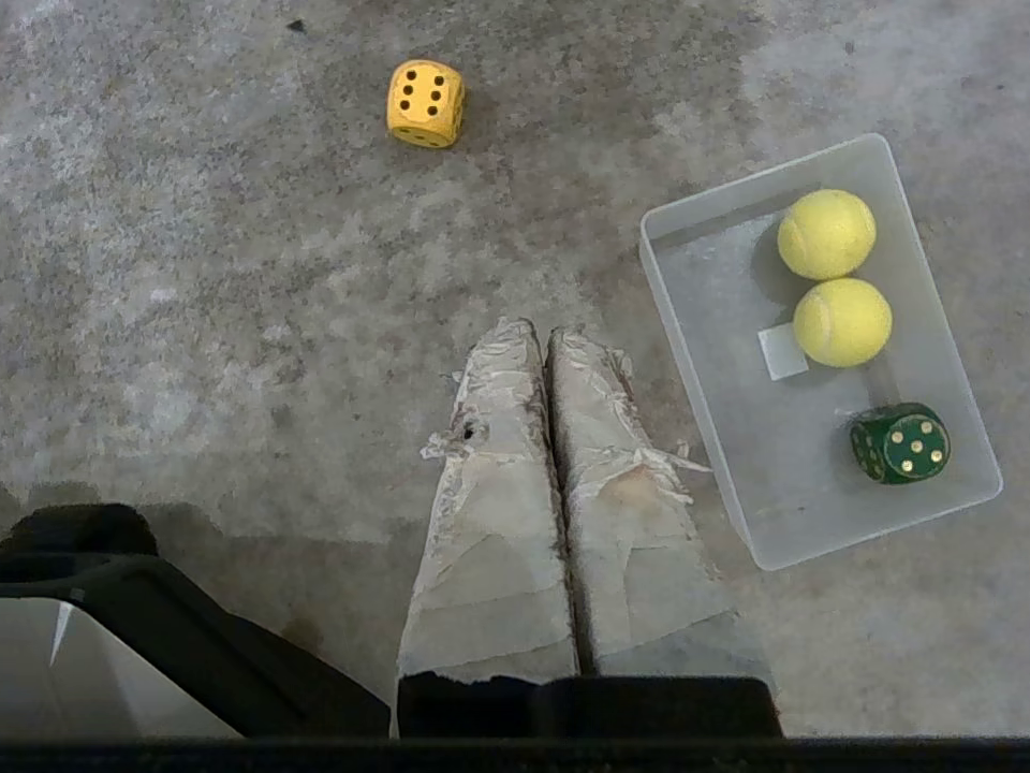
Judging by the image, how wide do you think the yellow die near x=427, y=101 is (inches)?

2.2

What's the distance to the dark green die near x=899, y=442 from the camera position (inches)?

19.7

